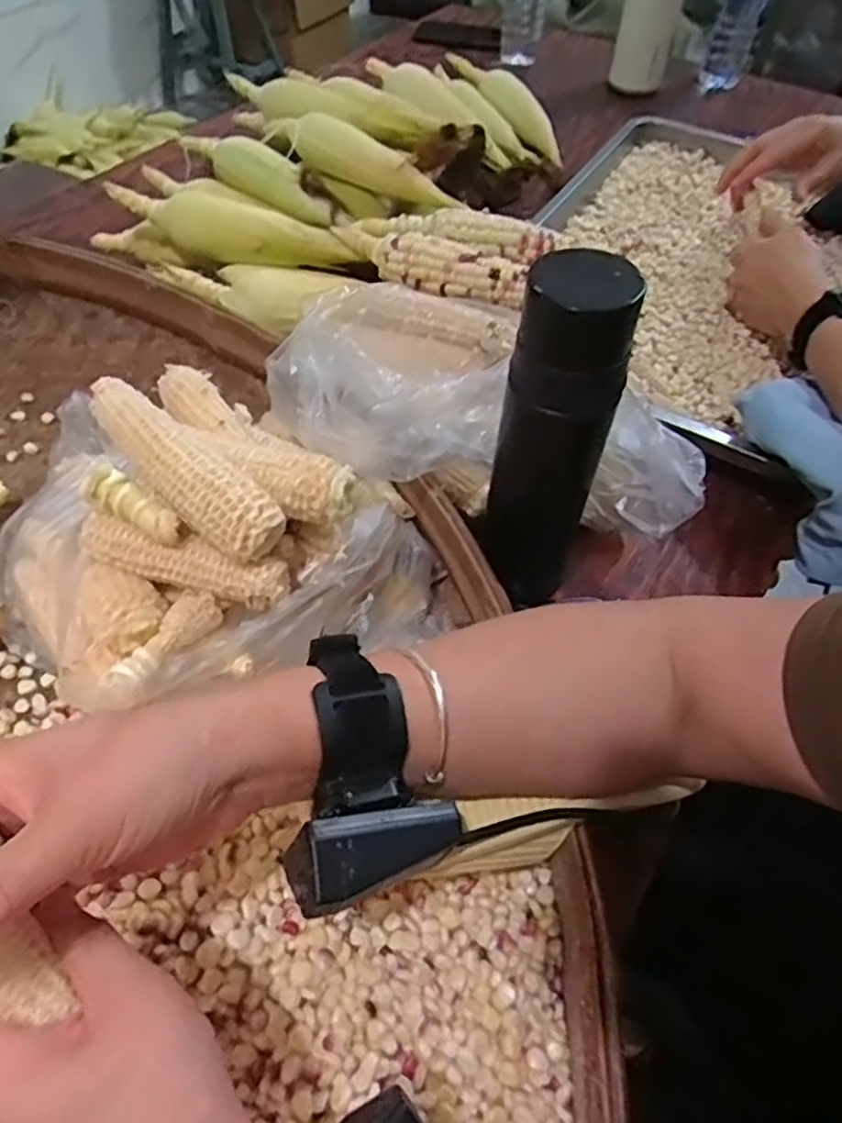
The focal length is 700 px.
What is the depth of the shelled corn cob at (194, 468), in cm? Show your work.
Endpoints: (90, 388), (281, 537)
Real size ≈ 13.3 cm
Apparent size = √((281 - 90)² + (537 - 388)²) = 242 px
Distance from the camera = focal length · real size / apparent size = 700 · 13.3 / 242 = 38.5 cm
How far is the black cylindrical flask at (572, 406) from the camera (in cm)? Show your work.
Endpoints: (593, 250), (515, 607)
Real size ≈ 23.3 cm
Apparent size = √((593 - 515)² + (607 - 250)²) = 365 px
Distance from the camera = focal length · real size / apparent size = 700 · 23.3 / 365 = 44.7 cm
